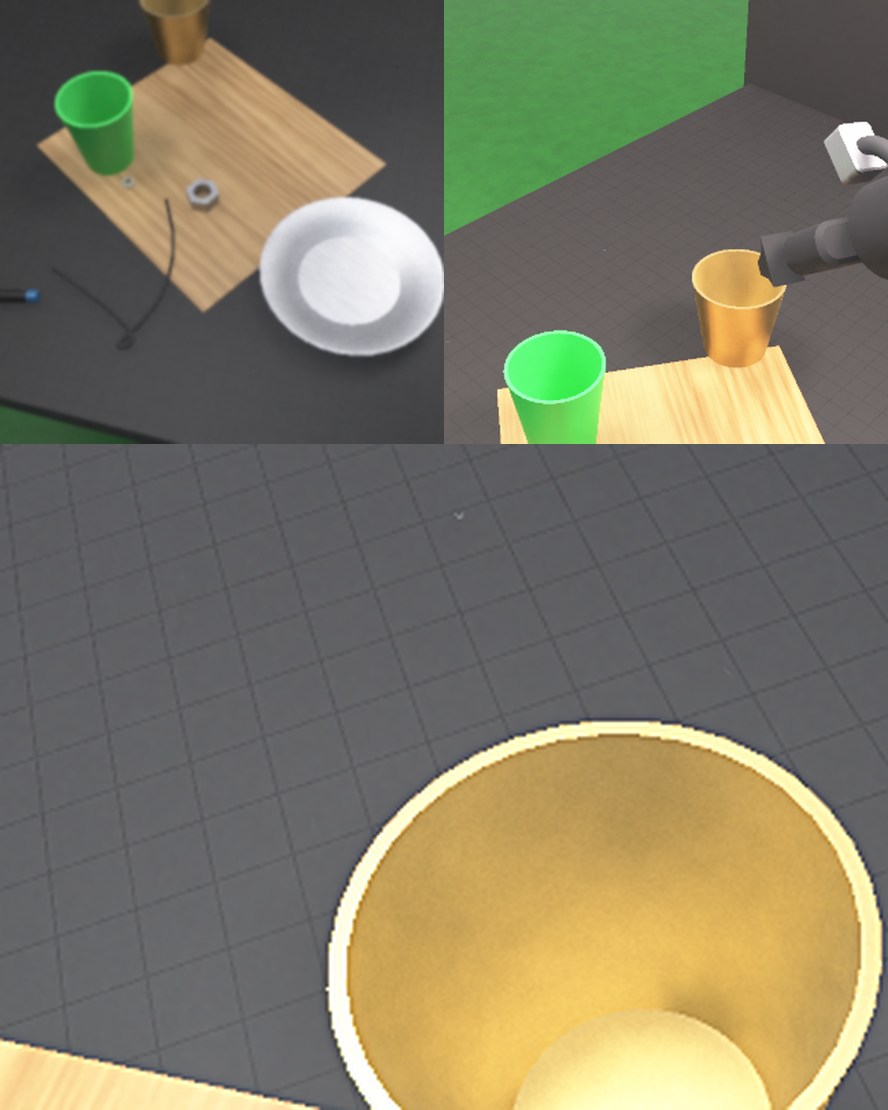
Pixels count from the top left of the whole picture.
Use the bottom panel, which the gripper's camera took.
Subtracting the depth of the cup at pixel (608, 985) from that of pixel (136, 549) gives 15 cm.
Relative to the camera, pixel (441, 813) sits at a depth of 23 cm.
Pixel (521, 683) lies at roughly 36 cm from the camera.
Of pixel (10, 791) and pixel (643, 1064), the lower depth value goes to pixel (643, 1064).
Between pixel (136, 549) and the cup at pixel (608, 985), the distance is 24 cm.
